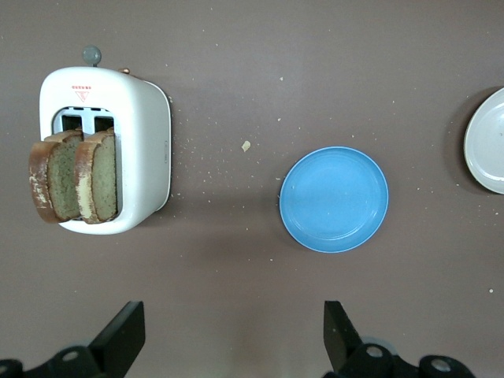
Does the blue plate at <335, 190> fall inside the right half of the frame? Answer: Yes
If I poke the red warning triangle on its left side, will it slide toward the centre of the photo? Answer: Yes
